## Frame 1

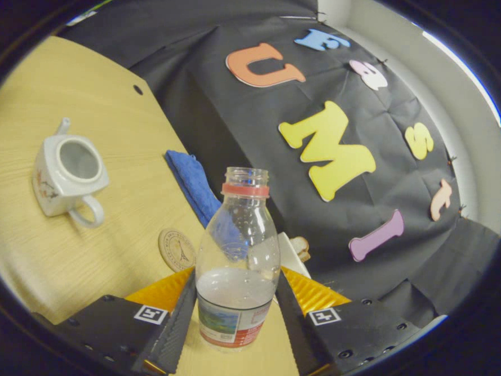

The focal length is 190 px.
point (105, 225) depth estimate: 17.0 centimetres
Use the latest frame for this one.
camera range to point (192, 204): 42.9 centimetres
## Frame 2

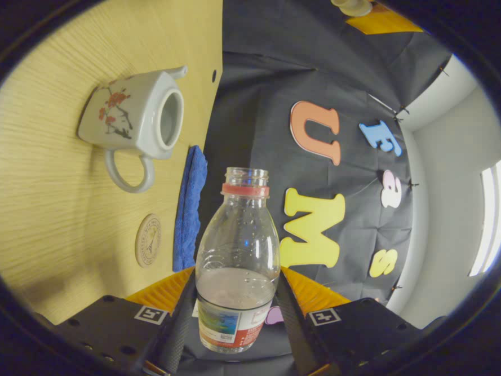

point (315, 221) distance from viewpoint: 73.6 centimetres
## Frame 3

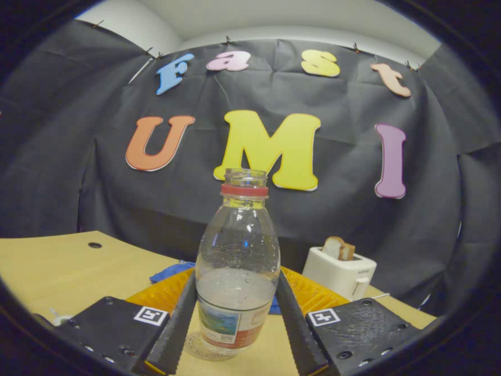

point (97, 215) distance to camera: 73.9 centimetres
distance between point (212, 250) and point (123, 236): 84.7 centimetres
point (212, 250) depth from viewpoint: 10.9 centimetres
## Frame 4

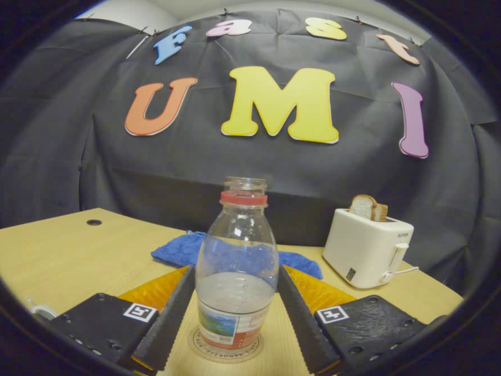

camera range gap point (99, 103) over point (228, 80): 14.8 centimetres
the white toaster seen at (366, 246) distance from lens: 29.2 centimetres
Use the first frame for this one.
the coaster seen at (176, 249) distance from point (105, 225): 13.1 centimetres
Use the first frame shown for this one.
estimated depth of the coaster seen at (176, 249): 26.9 centimetres
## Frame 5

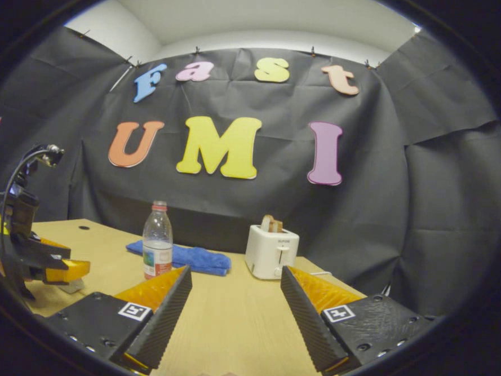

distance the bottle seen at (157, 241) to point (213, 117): 70.9 centimetres
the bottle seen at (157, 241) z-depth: 30.9 centimetres
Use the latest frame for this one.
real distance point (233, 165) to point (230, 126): 21.2 centimetres
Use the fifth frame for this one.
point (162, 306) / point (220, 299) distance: 34.1 centimetres
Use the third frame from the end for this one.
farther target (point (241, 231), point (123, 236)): point (123, 236)
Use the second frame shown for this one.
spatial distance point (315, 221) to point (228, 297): 70.7 centimetres
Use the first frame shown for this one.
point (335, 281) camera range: 63.9 centimetres
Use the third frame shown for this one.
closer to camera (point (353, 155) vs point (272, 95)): point (353, 155)
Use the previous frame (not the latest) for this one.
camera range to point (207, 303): 10.2 centimetres
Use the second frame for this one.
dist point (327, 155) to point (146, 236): 82.1 centimetres
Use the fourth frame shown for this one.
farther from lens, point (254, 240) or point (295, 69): point (295, 69)
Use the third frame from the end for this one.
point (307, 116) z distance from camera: 62.1 centimetres
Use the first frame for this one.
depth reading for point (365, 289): 60.6 centimetres
